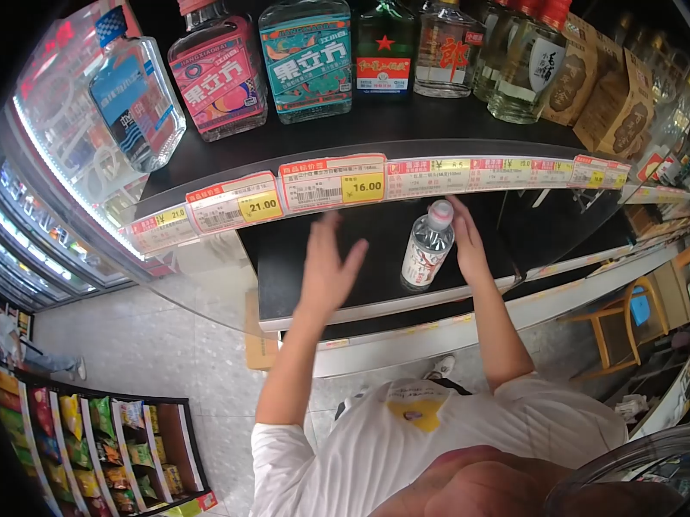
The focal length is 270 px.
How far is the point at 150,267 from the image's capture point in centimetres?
184.7

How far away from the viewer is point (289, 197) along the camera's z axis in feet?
0.571

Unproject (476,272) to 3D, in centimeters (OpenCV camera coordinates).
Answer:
(21.4, 2.3, 39.5)

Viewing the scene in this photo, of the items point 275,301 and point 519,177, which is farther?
point 275,301

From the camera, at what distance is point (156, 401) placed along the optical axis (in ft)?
4.566

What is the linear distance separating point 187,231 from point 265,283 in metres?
0.367

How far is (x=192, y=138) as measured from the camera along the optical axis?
0.228 meters

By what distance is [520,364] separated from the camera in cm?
36.9

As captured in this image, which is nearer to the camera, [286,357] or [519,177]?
[519,177]

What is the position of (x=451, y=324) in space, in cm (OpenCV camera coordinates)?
(33.5, 20.8, 76.8)

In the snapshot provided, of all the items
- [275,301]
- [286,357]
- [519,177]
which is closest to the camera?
[519,177]

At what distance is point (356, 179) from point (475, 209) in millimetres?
487

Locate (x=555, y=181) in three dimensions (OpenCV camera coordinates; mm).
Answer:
(193, -75, 181)

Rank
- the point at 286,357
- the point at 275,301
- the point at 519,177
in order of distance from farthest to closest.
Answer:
the point at 275,301 → the point at 286,357 → the point at 519,177

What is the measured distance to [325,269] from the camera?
39.0 centimetres

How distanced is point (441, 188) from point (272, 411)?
0.410 m

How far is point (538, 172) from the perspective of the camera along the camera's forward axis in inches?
6.83

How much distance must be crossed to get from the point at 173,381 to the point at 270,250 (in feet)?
5.905

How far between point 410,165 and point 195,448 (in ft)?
7.122

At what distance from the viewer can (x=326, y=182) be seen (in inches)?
6.74

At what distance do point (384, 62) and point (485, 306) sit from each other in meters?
0.383

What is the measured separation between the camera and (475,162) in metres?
0.169
